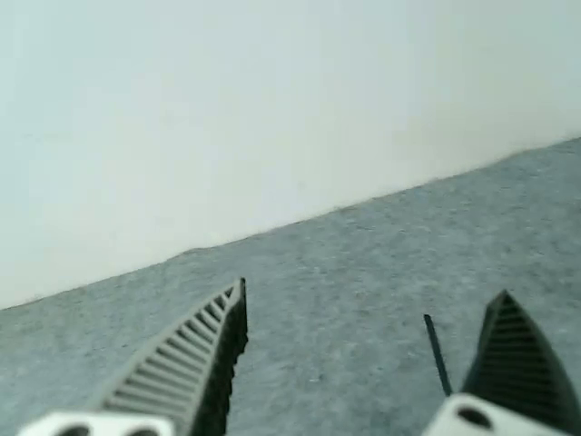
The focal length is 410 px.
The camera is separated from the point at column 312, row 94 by 42.5 cm.
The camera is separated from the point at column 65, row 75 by 39.1 cm.
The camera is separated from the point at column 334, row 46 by 40.6 cm.
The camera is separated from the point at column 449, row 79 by 43.5 cm.
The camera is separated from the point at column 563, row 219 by 37.8 cm.
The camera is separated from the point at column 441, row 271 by 36.1 cm.
